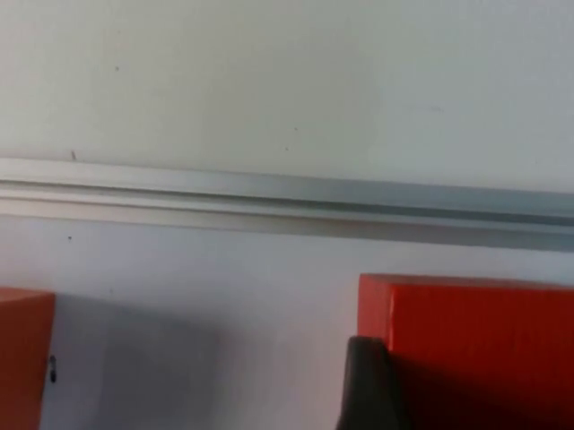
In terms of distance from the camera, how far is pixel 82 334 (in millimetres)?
164

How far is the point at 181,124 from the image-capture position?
169 millimetres

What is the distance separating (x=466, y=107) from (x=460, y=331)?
87mm

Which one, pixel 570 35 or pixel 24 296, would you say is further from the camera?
pixel 570 35

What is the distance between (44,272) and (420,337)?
114 millimetres

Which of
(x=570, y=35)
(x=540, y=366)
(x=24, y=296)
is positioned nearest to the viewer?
(x=540, y=366)

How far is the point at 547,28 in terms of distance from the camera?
0.556ft

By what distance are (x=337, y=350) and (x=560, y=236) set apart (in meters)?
0.074

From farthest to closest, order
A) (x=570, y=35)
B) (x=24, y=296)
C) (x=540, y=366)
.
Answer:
(x=570, y=35) > (x=24, y=296) > (x=540, y=366)

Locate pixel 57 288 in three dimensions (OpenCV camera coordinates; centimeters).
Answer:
(-6.8, 1.7, 16.4)

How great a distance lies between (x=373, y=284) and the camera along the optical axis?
131 millimetres

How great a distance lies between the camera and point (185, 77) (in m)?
0.170

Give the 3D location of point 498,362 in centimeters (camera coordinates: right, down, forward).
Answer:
(4.1, 2.6, 10.8)

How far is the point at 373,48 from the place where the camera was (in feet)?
0.557

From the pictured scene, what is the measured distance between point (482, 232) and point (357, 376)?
8.4 cm

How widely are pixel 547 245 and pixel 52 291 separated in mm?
147

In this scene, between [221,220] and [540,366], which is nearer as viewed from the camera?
[540,366]

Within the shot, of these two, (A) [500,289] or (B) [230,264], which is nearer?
(A) [500,289]

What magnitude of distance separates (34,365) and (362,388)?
0.103 meters

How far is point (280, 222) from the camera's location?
0.538 ft

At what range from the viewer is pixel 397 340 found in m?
0.107

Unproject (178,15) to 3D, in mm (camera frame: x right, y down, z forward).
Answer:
(-33, -67, 171)

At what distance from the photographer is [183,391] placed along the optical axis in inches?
6.39
